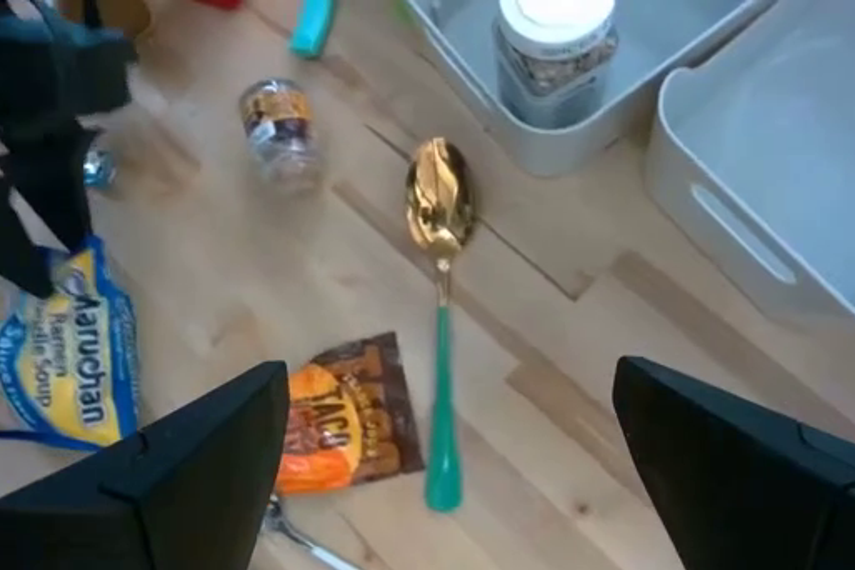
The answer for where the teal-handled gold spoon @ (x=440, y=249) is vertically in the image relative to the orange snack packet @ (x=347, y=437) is up.
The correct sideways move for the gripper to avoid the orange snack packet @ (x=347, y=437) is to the right.
